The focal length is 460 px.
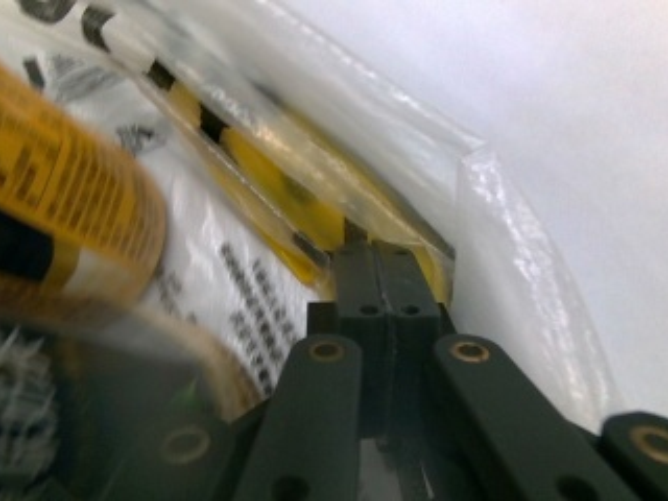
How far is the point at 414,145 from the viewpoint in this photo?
10.2cm

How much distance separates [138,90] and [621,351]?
0.139 meters

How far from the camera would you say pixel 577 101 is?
124mm

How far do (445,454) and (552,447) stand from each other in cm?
2.0

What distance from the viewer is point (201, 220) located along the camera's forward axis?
0.347 ft

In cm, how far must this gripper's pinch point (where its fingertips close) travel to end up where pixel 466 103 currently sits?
5.9

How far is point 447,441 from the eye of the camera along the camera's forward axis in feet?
0.220

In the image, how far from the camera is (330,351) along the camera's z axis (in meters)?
0.073

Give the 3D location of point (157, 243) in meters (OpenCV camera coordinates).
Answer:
(-0.037, -0.002, 0.095)

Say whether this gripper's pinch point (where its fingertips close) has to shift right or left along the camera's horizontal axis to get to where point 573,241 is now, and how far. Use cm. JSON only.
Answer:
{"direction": "right", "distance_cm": 5.1}

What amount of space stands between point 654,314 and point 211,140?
0.112 metres

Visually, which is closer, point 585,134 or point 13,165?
point 13,165

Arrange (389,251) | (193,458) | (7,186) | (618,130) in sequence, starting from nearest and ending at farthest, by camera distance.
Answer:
(193,458) < (7,186) < (389,251) < (618,130)

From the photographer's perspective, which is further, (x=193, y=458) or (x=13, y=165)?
(x=13, y=165)

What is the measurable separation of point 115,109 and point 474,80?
10.2 cm

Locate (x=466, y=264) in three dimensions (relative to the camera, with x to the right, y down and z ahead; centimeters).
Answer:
(2.8, 0.3, 9.7)

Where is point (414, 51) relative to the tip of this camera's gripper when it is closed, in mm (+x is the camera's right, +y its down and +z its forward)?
(17, -67, 25)

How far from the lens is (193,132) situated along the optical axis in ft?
0.379

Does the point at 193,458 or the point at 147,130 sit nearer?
the point at 193,458

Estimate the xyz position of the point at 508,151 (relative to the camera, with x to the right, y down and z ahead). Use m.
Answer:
(0.045, -0.026, 0.117)

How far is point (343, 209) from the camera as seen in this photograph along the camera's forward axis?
0.104m

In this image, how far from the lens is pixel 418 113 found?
0.337ft

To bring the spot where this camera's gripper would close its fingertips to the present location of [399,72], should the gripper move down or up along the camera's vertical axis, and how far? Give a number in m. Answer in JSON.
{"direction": "up", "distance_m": 0.060}

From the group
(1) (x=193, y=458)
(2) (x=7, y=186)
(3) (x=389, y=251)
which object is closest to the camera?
(1) (x=193, y=458)

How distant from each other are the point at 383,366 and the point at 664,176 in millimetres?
90

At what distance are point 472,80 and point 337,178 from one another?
0.187ft

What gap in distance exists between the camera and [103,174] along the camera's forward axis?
9.9 centimetres
